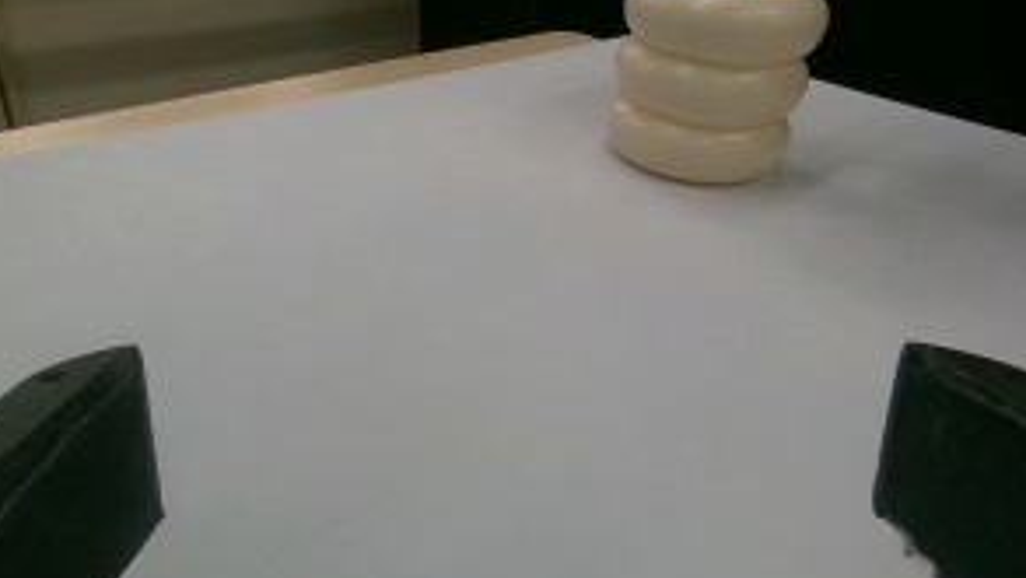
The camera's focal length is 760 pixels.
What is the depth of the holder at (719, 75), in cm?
39.4
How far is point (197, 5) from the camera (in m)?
1.516
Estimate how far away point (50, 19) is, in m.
1.357
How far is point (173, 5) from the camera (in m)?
1.486
